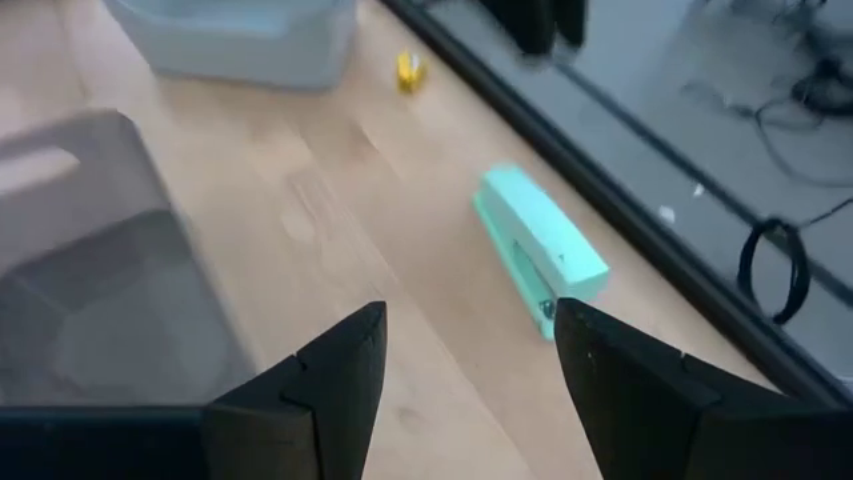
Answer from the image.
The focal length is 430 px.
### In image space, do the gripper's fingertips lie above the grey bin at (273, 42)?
no

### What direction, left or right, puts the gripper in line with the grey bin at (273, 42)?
left

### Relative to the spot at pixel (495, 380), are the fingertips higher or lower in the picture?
higher

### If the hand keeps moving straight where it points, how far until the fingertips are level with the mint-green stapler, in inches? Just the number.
4.8

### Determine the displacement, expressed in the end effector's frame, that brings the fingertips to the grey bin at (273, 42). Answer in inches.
5.3 left, 3.4 up, 11.1 forward

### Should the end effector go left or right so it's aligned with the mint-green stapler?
right

